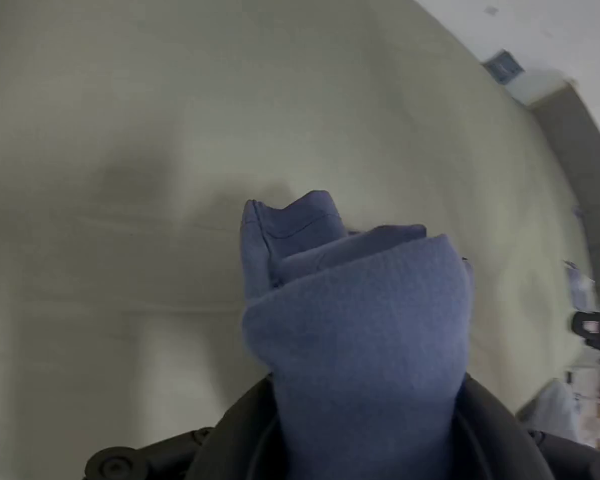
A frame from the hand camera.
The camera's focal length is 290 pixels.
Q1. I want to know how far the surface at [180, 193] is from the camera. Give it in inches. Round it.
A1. 7 inches

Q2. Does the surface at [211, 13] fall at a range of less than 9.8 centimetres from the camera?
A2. no

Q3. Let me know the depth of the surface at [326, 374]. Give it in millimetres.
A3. 67 millimetres

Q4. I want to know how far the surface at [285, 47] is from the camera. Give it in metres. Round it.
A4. 0.27 metres

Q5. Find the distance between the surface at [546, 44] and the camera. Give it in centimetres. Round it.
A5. 69 centimetres

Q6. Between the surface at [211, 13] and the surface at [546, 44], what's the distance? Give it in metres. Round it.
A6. 1.33 metres

